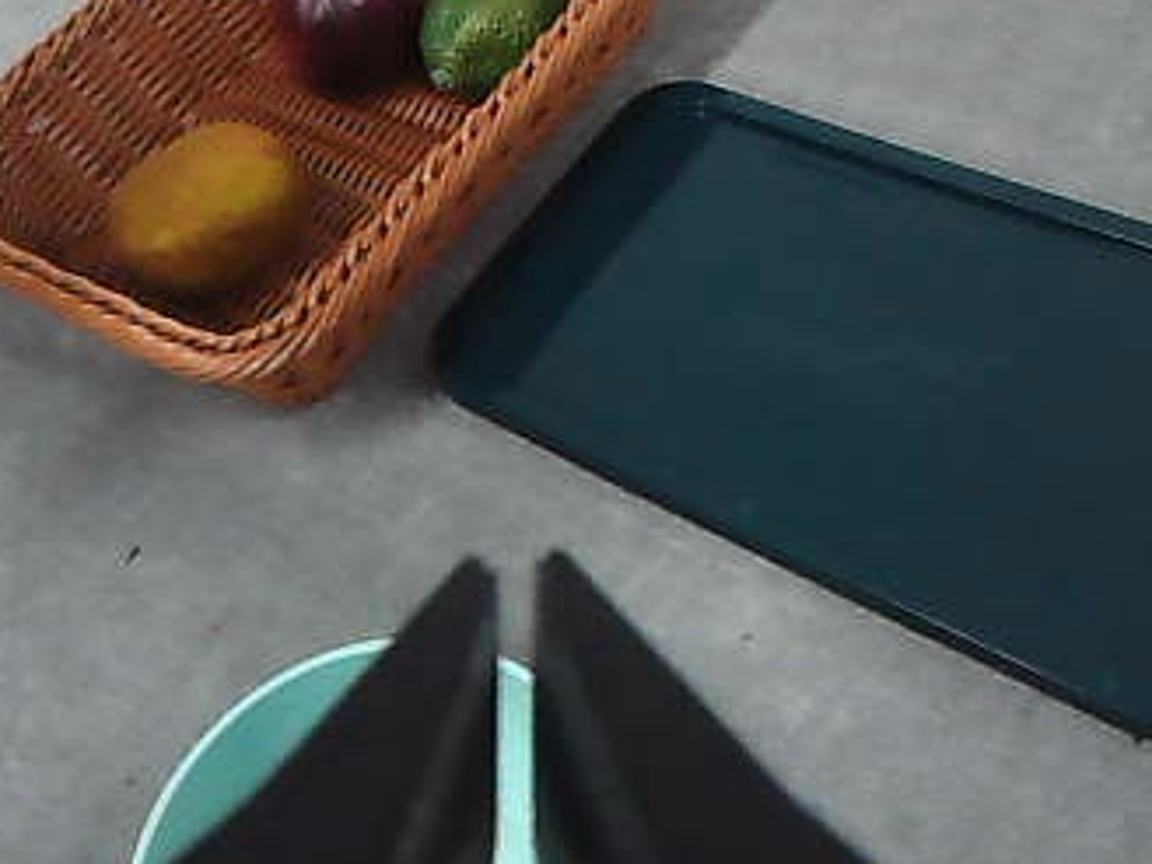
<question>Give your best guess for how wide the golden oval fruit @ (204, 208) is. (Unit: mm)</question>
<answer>Maybe 71 mm.</answer>
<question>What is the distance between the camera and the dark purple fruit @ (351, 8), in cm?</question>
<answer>The camera is 58.2 cm from the dark purple fruit @ (351, 8).</answer>
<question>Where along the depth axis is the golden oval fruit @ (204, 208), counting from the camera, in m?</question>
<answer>I'd say 0.536 m.</answer>
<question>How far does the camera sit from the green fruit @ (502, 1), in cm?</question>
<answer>Maybe 57.1 cm.</answer>
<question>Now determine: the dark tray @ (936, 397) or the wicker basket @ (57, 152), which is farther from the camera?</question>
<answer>The wicker basket is further.</answer>
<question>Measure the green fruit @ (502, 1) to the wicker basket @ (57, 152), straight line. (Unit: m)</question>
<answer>It comes to 0.180 m.</answer>
